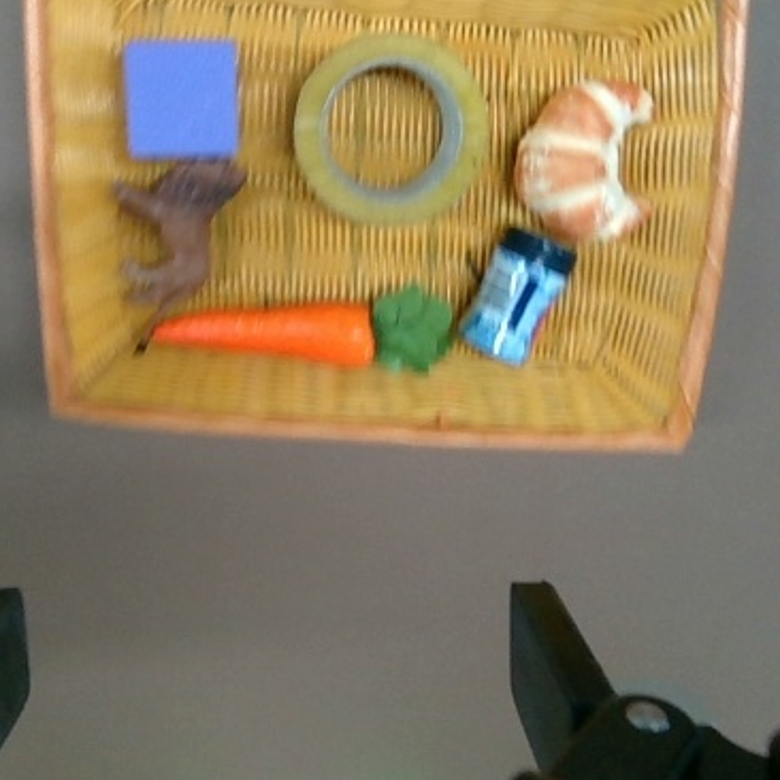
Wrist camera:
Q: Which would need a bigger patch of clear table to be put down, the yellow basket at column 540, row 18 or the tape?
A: the yellow basket
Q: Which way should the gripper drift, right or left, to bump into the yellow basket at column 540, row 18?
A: right
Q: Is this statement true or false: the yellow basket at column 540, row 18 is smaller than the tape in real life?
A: false
